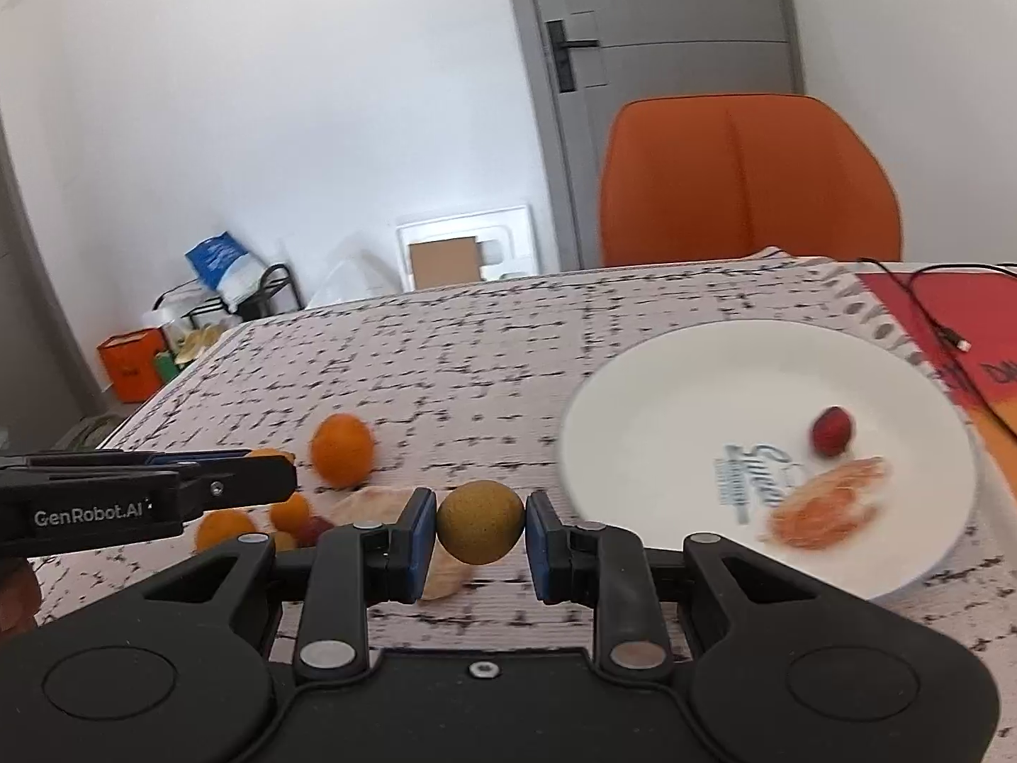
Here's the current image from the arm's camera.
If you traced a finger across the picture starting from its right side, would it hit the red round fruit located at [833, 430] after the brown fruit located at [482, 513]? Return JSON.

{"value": "no"}

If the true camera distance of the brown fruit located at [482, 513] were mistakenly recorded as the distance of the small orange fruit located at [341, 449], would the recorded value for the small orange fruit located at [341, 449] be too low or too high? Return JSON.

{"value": "too low"}

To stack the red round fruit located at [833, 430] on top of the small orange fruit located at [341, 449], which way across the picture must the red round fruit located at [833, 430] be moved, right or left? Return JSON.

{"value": "left"}

